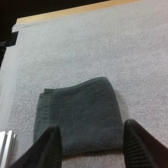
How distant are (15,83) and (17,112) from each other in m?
0.075

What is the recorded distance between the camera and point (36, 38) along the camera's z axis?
53.0cm

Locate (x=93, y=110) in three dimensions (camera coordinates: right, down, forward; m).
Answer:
(0.015, 0.043, 0.337)

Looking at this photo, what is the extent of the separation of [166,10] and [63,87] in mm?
323

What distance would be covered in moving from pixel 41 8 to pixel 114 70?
36.3 cm

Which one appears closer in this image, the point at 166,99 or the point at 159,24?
the point at 166,99

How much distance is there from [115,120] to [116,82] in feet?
0.316

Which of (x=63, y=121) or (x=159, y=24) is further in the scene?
(x=159, y=24)

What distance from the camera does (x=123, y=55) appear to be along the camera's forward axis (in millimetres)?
444

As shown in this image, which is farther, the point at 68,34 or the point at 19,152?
the point at 68,34

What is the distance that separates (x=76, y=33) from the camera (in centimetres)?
52.0

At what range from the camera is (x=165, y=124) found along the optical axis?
33.0 centimetres

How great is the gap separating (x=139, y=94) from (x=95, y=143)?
124 mm

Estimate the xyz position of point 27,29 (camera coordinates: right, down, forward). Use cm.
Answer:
(-14.9, -14.4, 56.4)

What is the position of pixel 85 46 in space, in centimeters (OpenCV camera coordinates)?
(0.4, -8.5, 48.1)

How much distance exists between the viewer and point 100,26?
523 millimetres

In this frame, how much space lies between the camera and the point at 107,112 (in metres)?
0.333

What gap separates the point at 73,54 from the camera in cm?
46.9

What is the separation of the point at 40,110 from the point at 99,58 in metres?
0.167

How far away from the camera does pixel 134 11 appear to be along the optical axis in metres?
0.543

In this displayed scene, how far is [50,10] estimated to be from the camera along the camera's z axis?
636 mm
